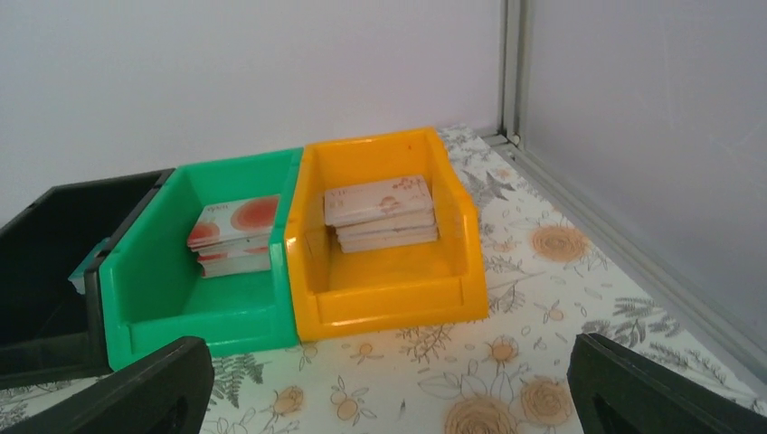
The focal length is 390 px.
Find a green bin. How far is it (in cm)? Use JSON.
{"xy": [166, 305], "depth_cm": 29.1}
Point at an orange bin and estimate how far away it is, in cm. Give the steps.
Pixel: (411, 285)
Endpoints: (286, 245), (477, 220)
Size in the image = sqrt((477 - 286)^2 + (245 - 220)^2) = 193 px
Physical size: about 12.0 cm
Distance from the camera = focal length * physical size / size in the image = 390 * 12.0 / 193 = 24.2 cm
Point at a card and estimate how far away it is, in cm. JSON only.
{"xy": [374, 201], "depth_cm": 34.1}
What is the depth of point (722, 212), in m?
0.285
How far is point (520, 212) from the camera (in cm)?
36.0
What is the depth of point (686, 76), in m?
0.288
